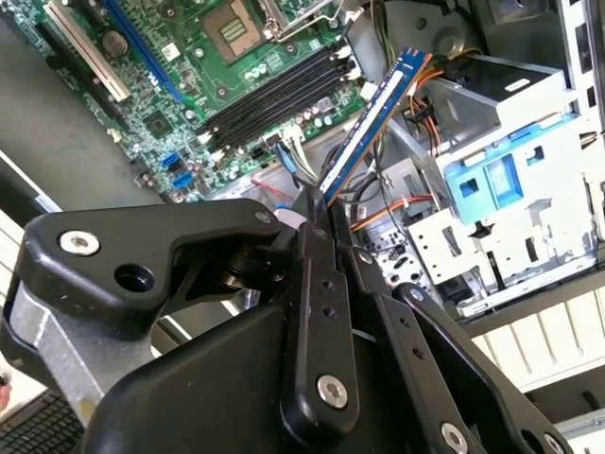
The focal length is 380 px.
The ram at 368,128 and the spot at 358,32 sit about 237 mm from each other.
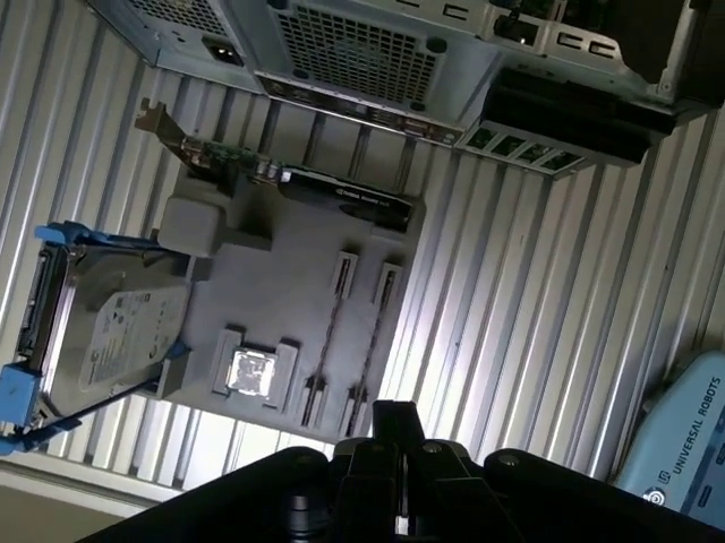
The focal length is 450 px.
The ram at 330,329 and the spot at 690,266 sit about 309 mm from each other.
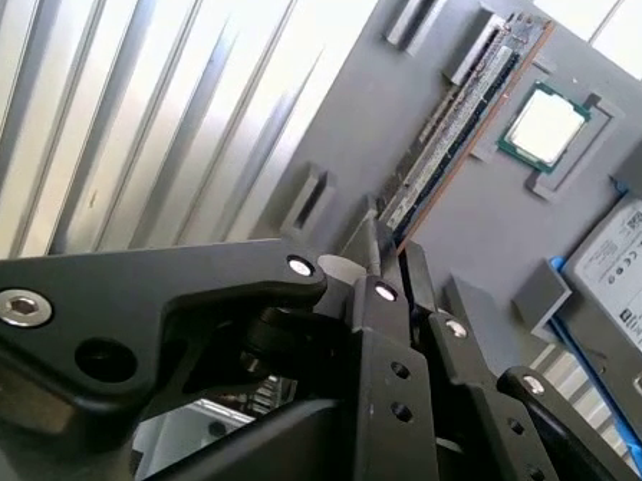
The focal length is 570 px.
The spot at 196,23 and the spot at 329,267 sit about 206 mm from each other.
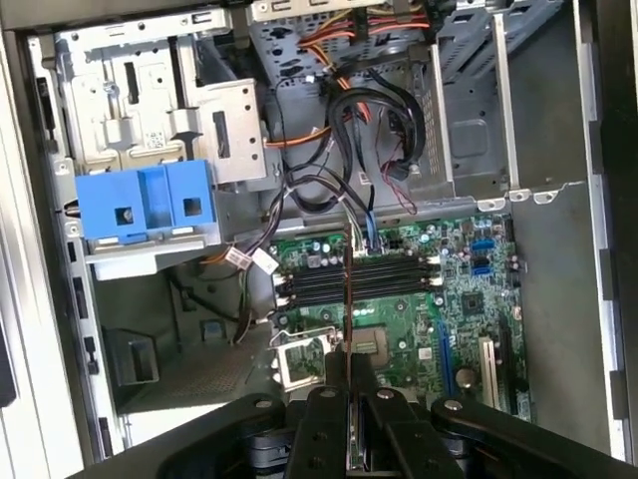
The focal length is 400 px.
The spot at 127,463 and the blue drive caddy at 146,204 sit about 187 mm from each other.
